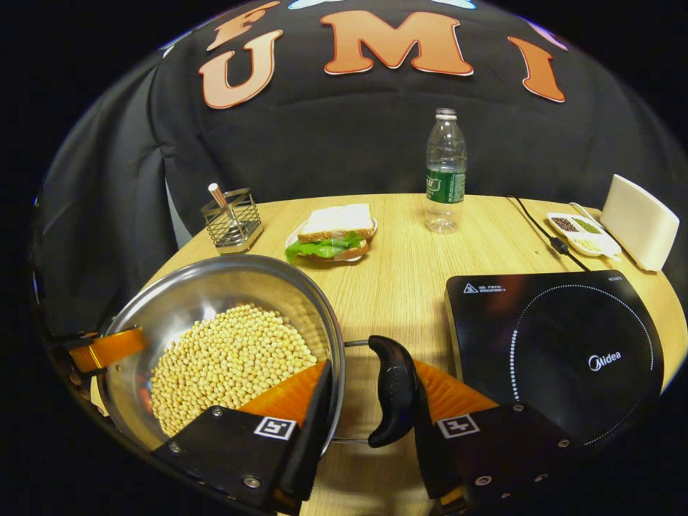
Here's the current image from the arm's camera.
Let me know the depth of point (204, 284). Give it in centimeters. 23.3 centimeters
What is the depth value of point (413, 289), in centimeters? 27.3 centimeters
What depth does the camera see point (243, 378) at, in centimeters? 17.4 centimeters
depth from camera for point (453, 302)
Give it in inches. 7.1 inches
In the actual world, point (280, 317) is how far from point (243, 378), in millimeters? 84 millimeters
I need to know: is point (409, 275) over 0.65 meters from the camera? no
